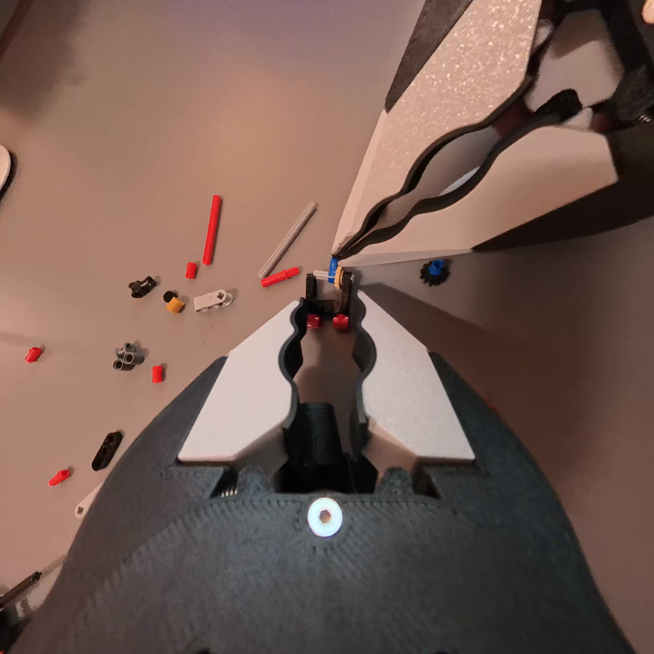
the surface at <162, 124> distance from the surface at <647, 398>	33.2 cm
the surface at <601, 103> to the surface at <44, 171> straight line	34.5 cm
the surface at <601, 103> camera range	8.1 cm
